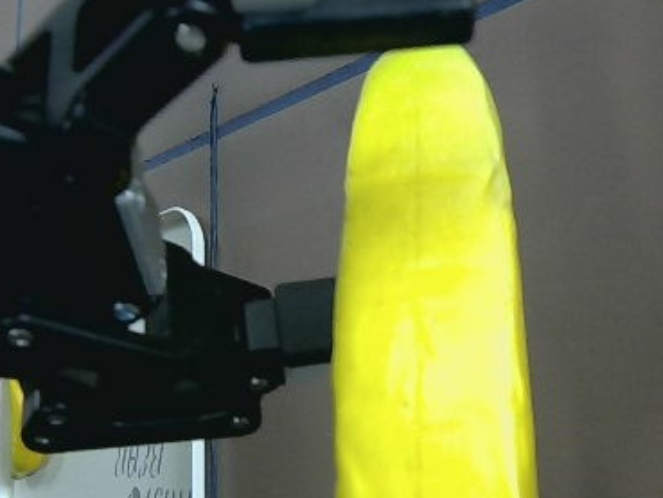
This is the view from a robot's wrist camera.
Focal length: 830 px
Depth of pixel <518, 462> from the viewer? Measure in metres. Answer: 0.119 metres
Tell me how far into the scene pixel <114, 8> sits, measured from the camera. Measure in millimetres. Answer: 137 millimetres
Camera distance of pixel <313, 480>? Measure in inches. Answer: 20.5 inches
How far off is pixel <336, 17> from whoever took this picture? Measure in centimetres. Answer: 12.9 centimetres
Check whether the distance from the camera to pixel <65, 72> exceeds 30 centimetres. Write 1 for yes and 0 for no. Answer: 0
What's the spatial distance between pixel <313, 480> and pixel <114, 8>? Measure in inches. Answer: 16.8 inches
